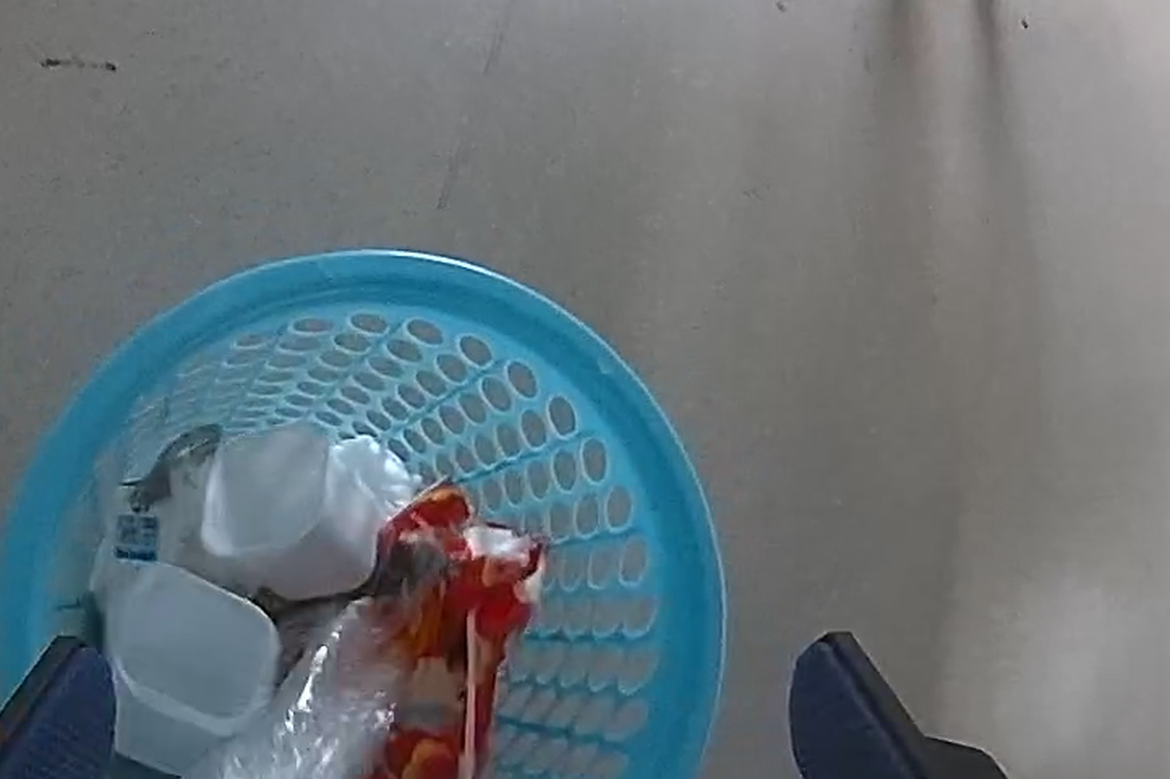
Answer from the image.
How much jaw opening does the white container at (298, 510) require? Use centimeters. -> 8.1 centimeters
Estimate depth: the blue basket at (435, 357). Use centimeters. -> 41.6 centimeters
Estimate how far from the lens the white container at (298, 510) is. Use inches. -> 16.8 inches
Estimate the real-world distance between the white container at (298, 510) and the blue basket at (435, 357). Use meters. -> 0.089 meters
